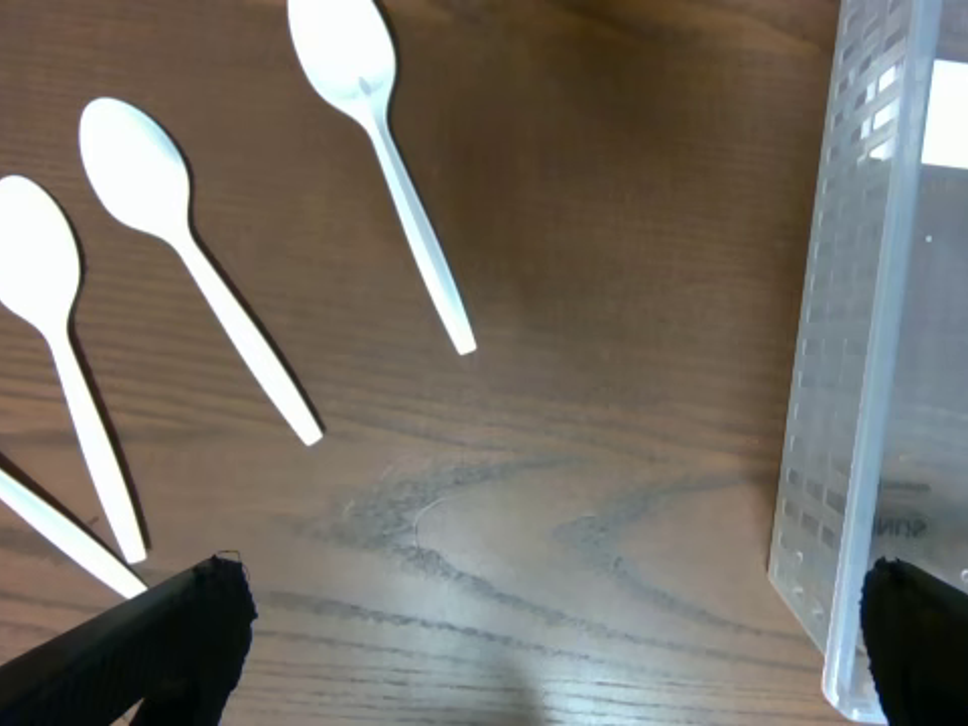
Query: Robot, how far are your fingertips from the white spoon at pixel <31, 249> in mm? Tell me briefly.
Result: Around 289 millimetres, I'd say.
